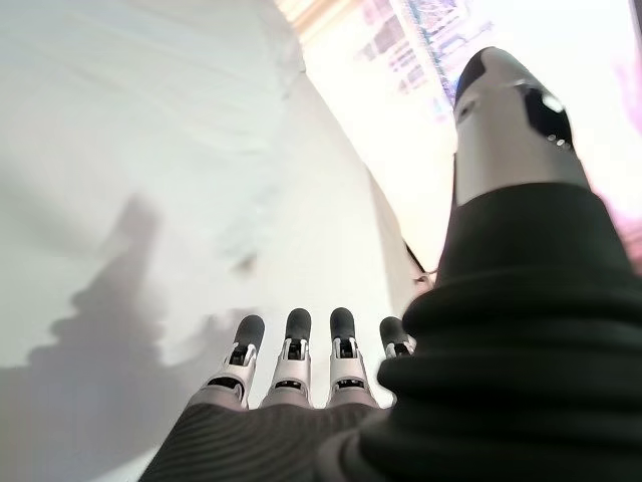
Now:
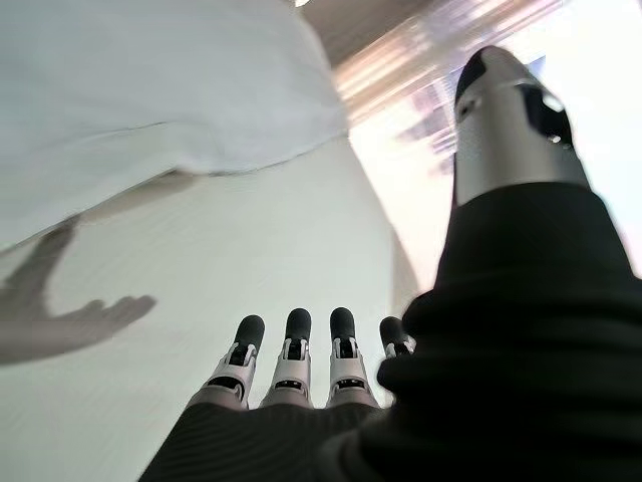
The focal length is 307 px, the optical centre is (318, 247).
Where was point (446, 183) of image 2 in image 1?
[411, 102]
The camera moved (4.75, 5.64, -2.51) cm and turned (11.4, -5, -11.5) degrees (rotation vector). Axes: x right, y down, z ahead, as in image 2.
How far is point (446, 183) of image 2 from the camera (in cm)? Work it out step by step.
Match in image 1: (411, 102)
Lens distortion: small
Corrected for the turn = (411, 102) rotated by (-11.4, 5, 11.5) degrees = (455, 190)
Disparity in x = 455 - 446 = 9 px, too small to triangulate
Depth ~ 225.5 cm
